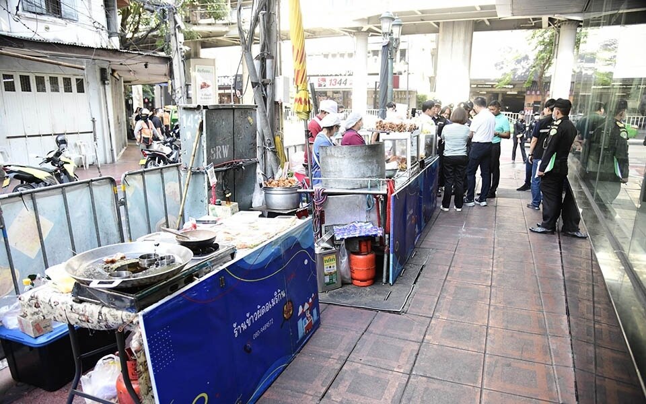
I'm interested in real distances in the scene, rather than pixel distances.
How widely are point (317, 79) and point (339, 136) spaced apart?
31.7m

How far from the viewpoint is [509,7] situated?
9.19 m

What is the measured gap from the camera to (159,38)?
2114 cm

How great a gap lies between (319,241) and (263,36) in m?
3.70

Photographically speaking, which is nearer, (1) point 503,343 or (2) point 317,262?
(1) point 503,343

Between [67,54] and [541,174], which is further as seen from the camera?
[67,54]

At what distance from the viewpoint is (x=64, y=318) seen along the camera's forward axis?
7.46 ft

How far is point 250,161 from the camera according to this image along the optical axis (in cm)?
674

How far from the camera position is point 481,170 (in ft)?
28.0

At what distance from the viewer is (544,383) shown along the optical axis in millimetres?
3172

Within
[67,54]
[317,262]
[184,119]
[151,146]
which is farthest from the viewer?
[151,146]

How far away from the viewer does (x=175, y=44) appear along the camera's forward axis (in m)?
11.2

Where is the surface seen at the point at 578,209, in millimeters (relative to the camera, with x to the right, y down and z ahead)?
(2860, 87, 4645)

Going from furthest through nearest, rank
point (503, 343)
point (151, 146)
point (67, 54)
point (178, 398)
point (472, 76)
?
point (472, 76)
point (151, 146)
point (67, 54)
point (503, 343)
point (178, 398)

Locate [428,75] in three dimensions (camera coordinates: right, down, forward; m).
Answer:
(12.76, -15.19, 49.94)

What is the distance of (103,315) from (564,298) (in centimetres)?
451

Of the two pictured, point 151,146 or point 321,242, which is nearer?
point 321,242

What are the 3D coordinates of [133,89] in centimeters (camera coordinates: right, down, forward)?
(-1245, -741, 2727)

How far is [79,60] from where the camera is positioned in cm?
1250

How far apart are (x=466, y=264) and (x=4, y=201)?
5.14 metres

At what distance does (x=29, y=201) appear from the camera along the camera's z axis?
378 cm

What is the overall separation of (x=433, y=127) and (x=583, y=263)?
4.49 metres

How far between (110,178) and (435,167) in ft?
17.8
